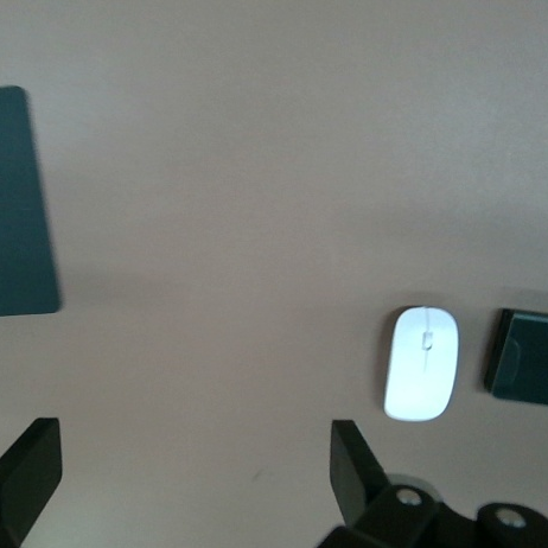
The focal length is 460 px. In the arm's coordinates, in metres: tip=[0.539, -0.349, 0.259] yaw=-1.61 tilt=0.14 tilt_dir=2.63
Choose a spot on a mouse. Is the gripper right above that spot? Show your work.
Mouse: pixel (425, 337)
Spot straight below the gripper: (230, 278)
Offset right in the image: about 0.171 m
Offset up in the image: about -0.049 m
Image right, in the arm's axes = (cos(yaw), sin(yaw)) = (cos(-1.61), sin(-1.61)) = (-0.039, -0.999)
Image up, in the arm's axes = (-sin(yaw), cos(yaw)) = (0.999, -0.039)
Move = offset right * image right + offset up * image up = 0.171 * (-0.039, -0.999) + (-0.049) * (0.999, -0.039) = (-0.056, -0.169) m
Goal = tip + move = (0.539, -0.349) + (-0.056, -0.169) = (0.483, -0.518) m
Distance to move = sqrt((-0.056)^2 + (-0.169)^2) = 0.178 m
Lined up (within 0.02 m)? 0.178 >= 0.02, so no
